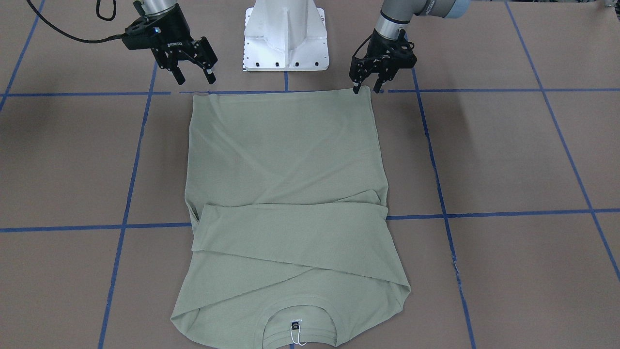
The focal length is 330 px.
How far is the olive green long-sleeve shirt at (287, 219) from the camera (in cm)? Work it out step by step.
Endpoints: (188, 219), (386, 219)
True size ≈ 48.4 cm
Size in pixels = 386 - 188 = 198 px
Distance = focal length · true size / size in pixels = 330 · 48.4 / 198 = 80.7 cm
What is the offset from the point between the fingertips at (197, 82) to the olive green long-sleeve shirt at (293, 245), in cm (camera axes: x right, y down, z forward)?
23.0, 39.0, -0.1
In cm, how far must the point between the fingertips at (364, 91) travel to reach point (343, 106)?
7.4
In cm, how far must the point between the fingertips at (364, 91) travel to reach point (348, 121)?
9.8
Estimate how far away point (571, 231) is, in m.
0.85
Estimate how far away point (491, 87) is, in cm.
104.7
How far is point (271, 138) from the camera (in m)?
0.93
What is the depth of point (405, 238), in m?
0.83
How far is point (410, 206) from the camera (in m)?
0.87
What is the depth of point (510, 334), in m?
0.75
